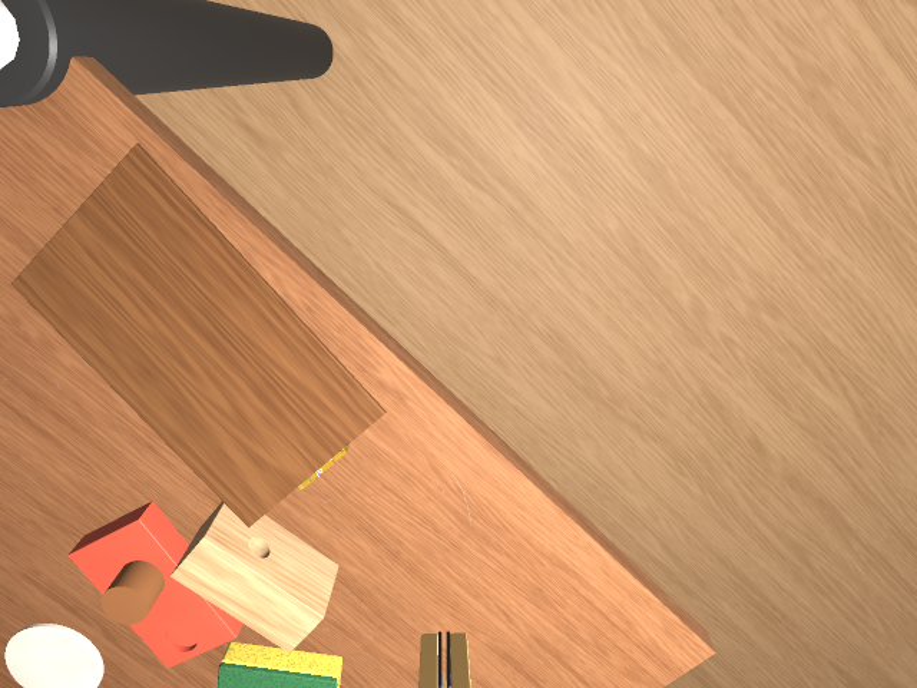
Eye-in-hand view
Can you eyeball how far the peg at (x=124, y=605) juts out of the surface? about 3.1 cm
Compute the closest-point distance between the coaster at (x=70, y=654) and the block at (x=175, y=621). about 6.7 cm
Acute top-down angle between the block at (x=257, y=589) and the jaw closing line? about 40 degrees
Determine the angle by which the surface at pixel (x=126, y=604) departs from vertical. about 90 degrees
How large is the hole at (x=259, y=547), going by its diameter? about 1.9 cm
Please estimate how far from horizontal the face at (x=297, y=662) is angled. about 89 degrees
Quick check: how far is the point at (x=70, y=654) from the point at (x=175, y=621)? about 12.7 cm
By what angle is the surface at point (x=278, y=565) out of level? about 90 degrees
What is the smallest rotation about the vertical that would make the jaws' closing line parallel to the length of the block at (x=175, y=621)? about 61 degrees
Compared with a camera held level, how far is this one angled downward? about 69 degrees
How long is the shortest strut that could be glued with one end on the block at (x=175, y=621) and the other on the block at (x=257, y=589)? about 1.9 cm
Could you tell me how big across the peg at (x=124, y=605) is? about 3.6 cm
